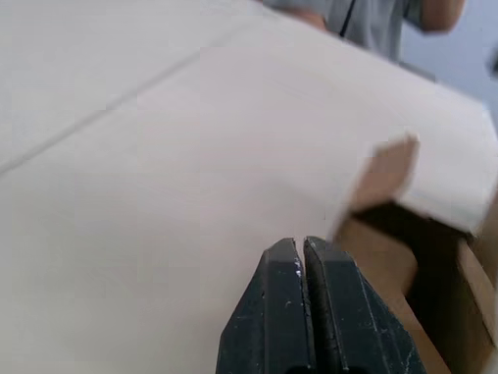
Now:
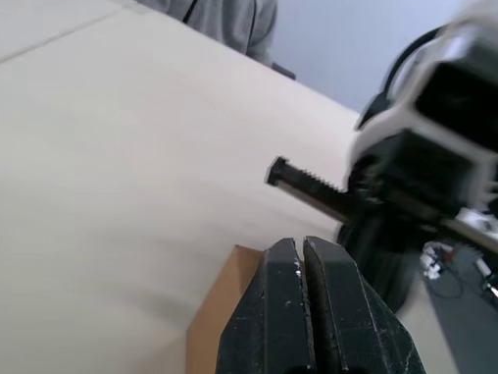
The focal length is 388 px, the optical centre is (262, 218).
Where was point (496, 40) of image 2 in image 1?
out of view
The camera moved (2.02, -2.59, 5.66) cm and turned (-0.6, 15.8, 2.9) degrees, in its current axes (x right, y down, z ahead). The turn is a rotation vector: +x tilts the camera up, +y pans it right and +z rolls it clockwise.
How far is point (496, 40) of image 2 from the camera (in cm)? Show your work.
Match in image 1: out of view, so can't triangulate
Depth by eye ~ 11.4 cm
